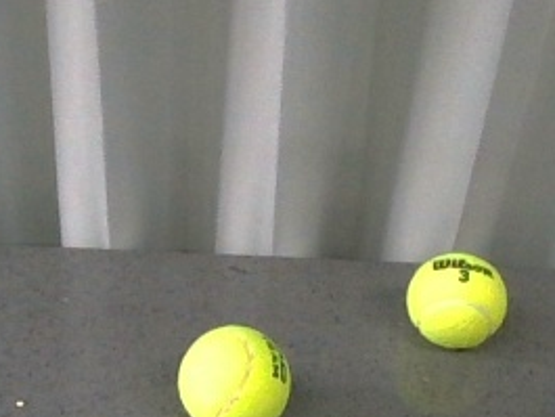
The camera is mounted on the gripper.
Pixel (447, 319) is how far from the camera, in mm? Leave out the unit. 584
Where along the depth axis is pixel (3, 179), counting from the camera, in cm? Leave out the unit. 69.7
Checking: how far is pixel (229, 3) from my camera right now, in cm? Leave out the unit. 62.8
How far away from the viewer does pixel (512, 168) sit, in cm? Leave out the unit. 70.5
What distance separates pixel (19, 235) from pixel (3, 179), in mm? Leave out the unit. 56
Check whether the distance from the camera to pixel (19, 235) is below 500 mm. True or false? False
